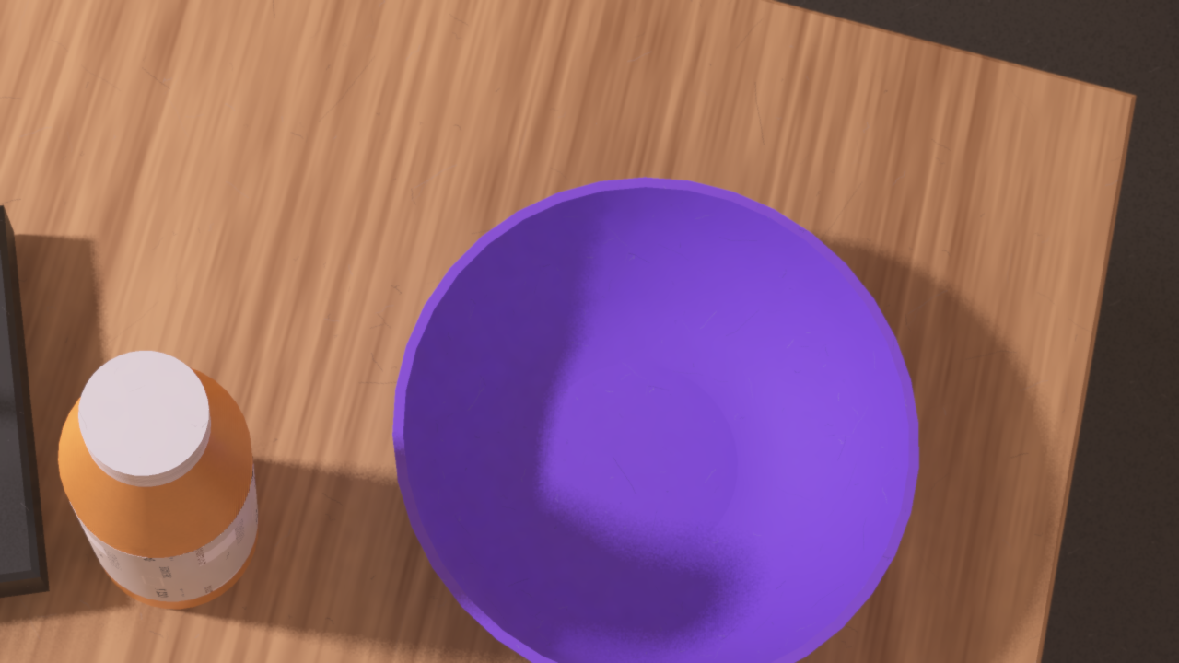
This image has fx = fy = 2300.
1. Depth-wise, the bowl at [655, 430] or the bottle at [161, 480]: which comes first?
the bottle
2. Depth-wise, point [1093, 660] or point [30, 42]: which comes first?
point [30, 42]
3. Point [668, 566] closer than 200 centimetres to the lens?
yes
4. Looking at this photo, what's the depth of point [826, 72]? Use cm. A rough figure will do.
74 centimetres
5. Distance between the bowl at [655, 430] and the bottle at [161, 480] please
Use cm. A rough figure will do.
20 centimetres
